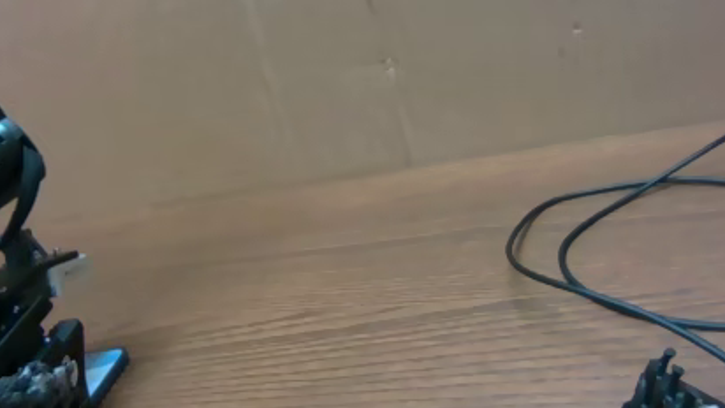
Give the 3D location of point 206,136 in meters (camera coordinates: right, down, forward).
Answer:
(-0.198, -0.087, 0.723)

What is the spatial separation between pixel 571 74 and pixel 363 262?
279 mm

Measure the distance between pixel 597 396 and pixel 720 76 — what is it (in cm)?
37.1

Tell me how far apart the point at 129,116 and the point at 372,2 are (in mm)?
367

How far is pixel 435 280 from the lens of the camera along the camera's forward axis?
1.467ft

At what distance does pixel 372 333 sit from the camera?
1.354ft

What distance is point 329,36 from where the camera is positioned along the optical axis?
616 mm

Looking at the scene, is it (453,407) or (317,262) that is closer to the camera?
(453,407)

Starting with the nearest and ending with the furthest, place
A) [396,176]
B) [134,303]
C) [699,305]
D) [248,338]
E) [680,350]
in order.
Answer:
1. [680,350]
2. [699,305]
3. [248,338]
4. [134,303]
5. [396,176]

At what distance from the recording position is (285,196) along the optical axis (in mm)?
687

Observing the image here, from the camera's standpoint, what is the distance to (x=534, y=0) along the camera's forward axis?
0.54m

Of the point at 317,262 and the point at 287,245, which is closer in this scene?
the point at 317,262

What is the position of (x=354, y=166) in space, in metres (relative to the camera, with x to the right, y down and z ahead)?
(-0.010, -0.045, 0.680)

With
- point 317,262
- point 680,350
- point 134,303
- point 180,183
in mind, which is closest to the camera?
point 680,350

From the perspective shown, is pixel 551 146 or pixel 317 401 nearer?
pixel 317 401

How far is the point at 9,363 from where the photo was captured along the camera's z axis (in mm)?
351

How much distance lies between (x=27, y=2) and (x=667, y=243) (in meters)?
0.76

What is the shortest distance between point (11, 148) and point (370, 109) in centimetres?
37.4

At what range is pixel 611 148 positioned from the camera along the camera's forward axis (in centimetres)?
55.1

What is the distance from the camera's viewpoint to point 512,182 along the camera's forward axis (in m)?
0.55

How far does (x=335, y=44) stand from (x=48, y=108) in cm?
43.9

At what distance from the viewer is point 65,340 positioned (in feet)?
1.23

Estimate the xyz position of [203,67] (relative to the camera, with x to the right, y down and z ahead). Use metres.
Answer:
(-0.191, -0.164, 0.679)
